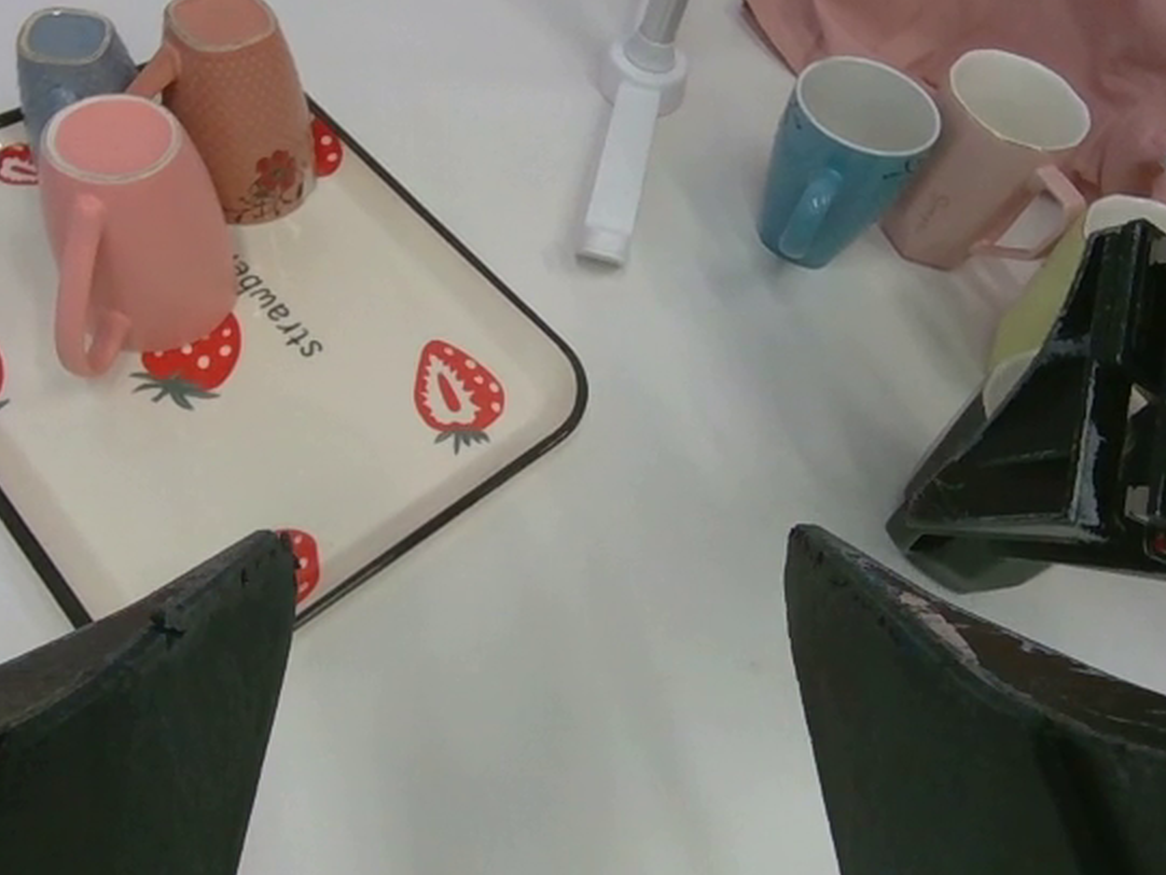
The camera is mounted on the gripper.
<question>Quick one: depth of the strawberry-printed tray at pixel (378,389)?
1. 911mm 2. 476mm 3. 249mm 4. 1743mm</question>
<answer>2. 476mm</answer>
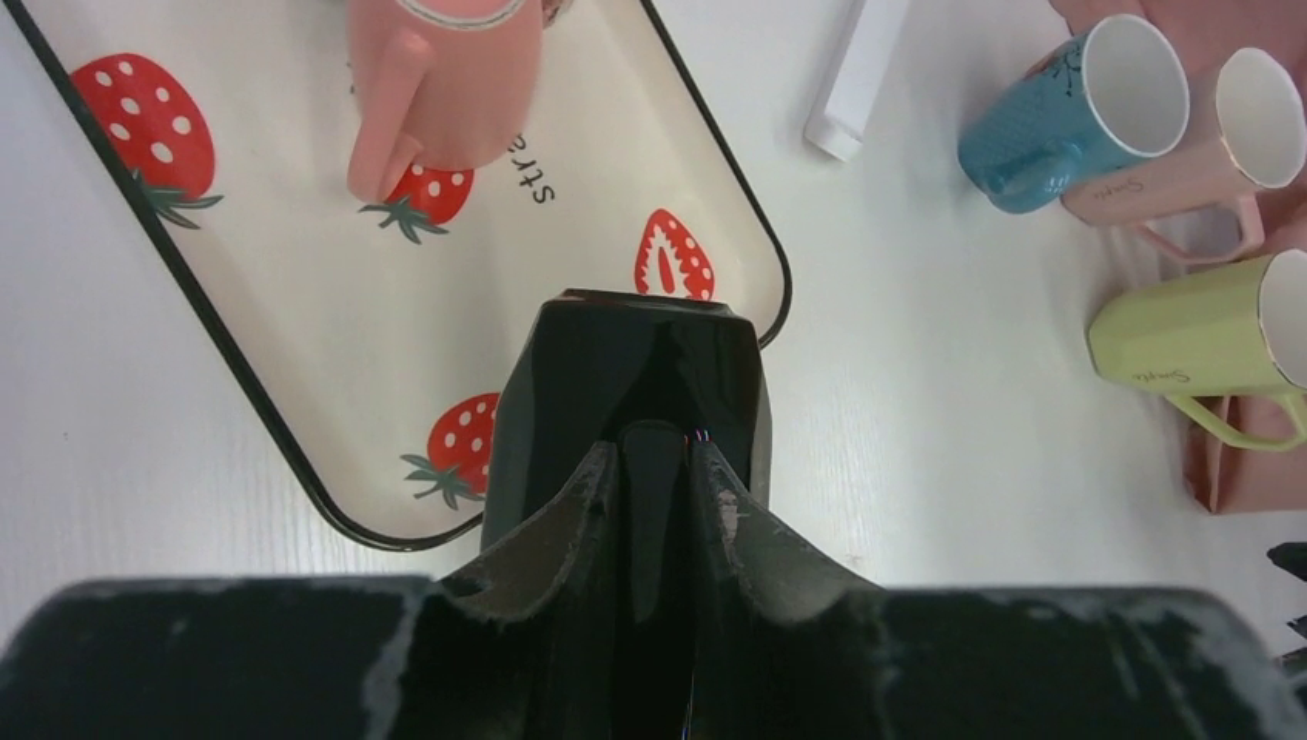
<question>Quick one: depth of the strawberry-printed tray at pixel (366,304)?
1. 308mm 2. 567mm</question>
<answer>1. 308mm</answer>
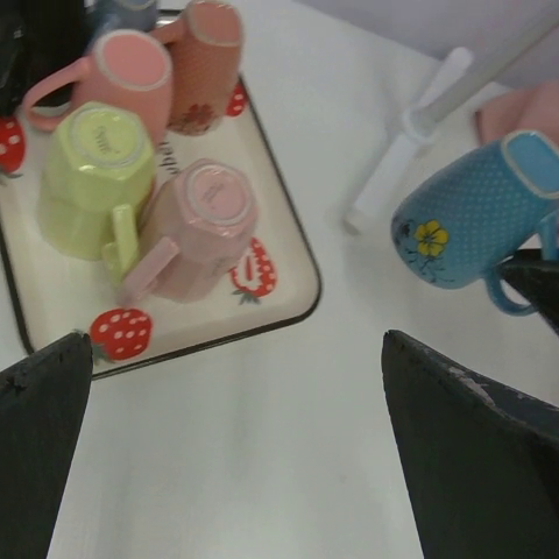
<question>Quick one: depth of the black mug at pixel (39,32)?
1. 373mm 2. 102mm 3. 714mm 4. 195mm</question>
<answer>1. 373mm</answer>
